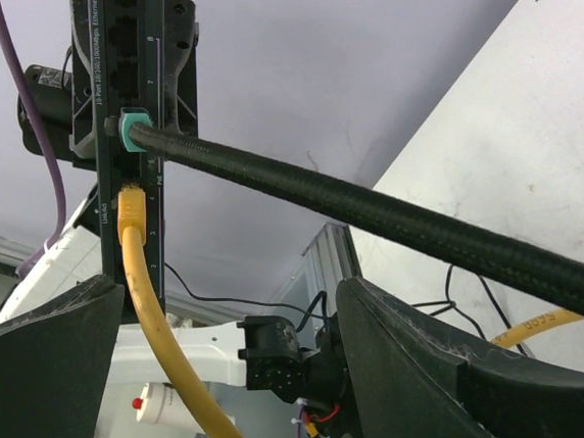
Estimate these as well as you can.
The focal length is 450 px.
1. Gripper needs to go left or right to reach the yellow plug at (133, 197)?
left
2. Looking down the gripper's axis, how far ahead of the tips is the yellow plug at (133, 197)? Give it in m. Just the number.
0.026
